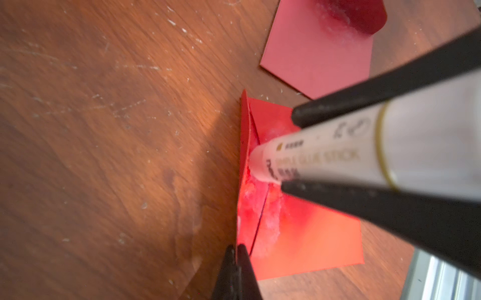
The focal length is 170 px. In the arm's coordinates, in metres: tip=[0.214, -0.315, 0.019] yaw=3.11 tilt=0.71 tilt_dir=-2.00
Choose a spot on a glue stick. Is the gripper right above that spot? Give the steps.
Glue stick: pixel (406, 144)
Spot straight below the gripper: (232, 245)
Error right in the image ≈ 0.017 m
Error up in the image ≈ 0.043 m
Image right, in the arm's axes = (cos(yaw), sin(yaw)) = (cos(3.11), sin(3.11)) = (-1.000, 0.032)
Image up, in the arm's axes = (-sin(yaw), cos(yaw)) = (-0.032, -1.000)
Move = error right × image right + error up × image up = 0.017 × (-1.000, 0.032) + 0.043 × (-0.032, -1.000) = (-0.018, -0.042) m
Goal = tip + move = (0.214, -0.315) + (-0.018, -0.042) = (0.196, -0.357) m
Length of the move = √((-0.018)² + (-0.042)²) = 0.046 m
Lined up (within 0.02 m)? 0.046 ≥ 0.02, so no
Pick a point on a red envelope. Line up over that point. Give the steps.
Red envelope: pixel (318, 49)
Spot straight below the gripper: (232, 245)
Error right in the image ≈ 0.078 m
Error up in the image ≈ 0.147 m
Image right, in the arm's axes = (cos(yaw), sin(yaw)) = (cos(3.11), sin(3.11)) = (-1.000, 0.032)
Image up, in the arm's axes = (-sin(yaw), cos(yaw)) = (-0.032, -1.000)
Move = error right × image right + error up × image up = 0.078 × (-1.000, 0.032) + 0.147 × (-0.032, -1.000) = (-0.083, -0.145) m
Goal = tip + move = (0.214, -0.315) + (-0.083, -0.145) = (0.131, -0.460) m
Length of the move = √((-0.083)² + (-0.145)²) = 0.167 m
Lined up before the move (within 0.02 m)? 0.167 ≥ 0.02, so no
